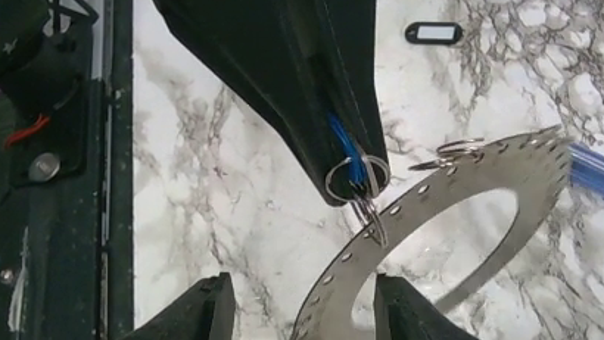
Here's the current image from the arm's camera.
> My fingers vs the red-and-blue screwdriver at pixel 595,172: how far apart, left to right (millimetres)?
Right 188 millimetres
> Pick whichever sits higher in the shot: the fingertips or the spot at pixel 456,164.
The spot at pixel 456,164
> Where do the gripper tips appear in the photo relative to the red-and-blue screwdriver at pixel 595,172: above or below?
Below
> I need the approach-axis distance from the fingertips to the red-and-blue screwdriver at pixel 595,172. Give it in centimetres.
18.6 centimetres
